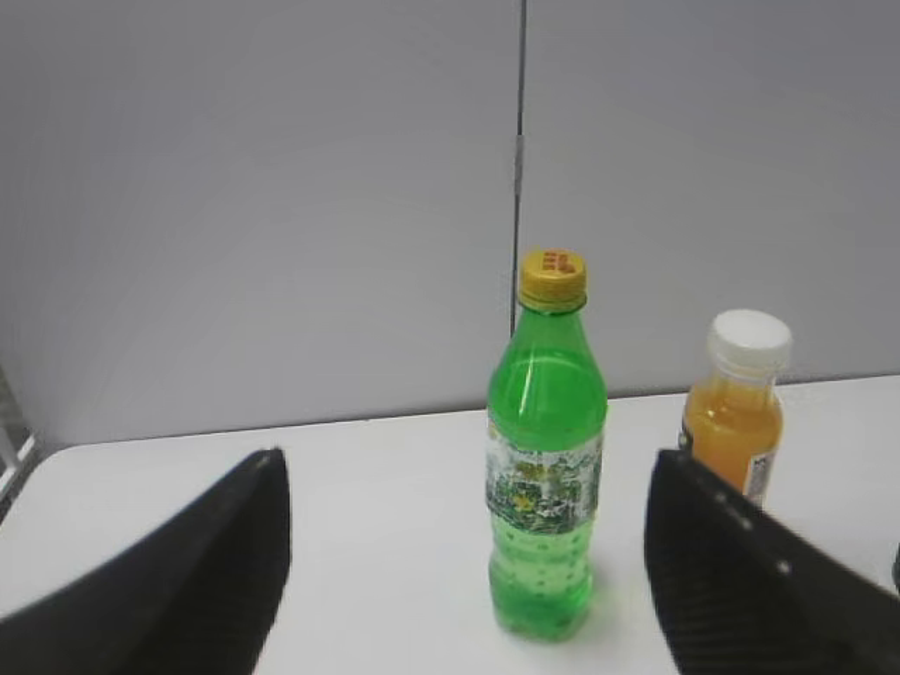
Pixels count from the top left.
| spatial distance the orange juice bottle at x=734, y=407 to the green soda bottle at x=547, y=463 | 11.6 cm |
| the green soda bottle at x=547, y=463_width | 5.9 cm |
